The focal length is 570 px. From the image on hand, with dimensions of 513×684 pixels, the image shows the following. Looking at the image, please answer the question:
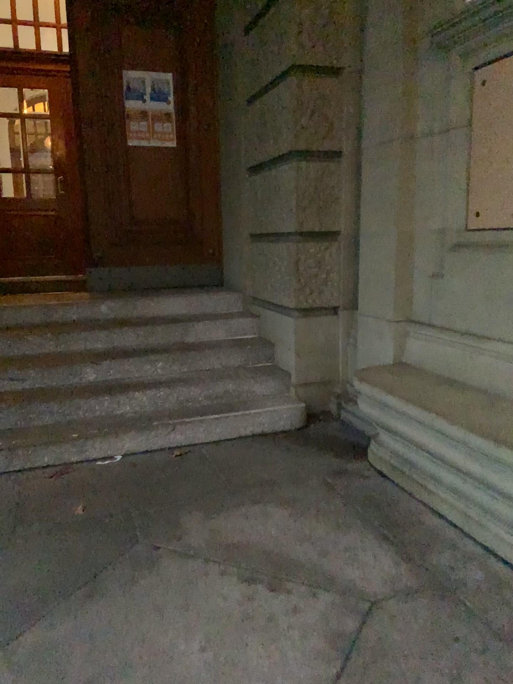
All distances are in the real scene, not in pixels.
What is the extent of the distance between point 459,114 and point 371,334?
52.9 inches

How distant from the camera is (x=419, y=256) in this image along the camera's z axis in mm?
3236

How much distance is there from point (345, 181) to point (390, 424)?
174 cm

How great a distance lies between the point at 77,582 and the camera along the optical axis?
2078 mm

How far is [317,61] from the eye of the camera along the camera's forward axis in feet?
11.8

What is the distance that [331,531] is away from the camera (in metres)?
2.38

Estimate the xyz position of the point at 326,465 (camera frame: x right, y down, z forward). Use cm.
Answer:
(39, 72, 311)

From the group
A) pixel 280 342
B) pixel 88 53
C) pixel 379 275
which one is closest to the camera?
pixel 379 275

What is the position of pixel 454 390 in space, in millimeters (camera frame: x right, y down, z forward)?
(945, 264, 2689)

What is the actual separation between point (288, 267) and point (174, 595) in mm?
2403

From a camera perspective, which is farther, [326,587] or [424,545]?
[424,545]

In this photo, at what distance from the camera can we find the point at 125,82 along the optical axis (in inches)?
189

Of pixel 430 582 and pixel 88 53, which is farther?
pixel 88 53

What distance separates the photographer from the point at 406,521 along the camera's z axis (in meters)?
2.45

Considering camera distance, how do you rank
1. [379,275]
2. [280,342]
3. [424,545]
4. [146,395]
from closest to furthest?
[424,545] → [379,275] → [146,395] → [280,342]

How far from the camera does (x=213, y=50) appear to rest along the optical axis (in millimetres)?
4875

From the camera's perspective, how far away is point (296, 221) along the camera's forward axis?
12.3 ft

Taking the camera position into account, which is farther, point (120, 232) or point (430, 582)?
point (120, 232)

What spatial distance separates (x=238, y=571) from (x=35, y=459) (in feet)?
5.17

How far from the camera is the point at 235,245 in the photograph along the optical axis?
4980 mm

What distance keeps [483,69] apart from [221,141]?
2700 millimetres

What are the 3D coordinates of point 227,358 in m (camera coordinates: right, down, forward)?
(-0.21, 0.17, 4.12)

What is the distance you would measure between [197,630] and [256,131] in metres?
3.38
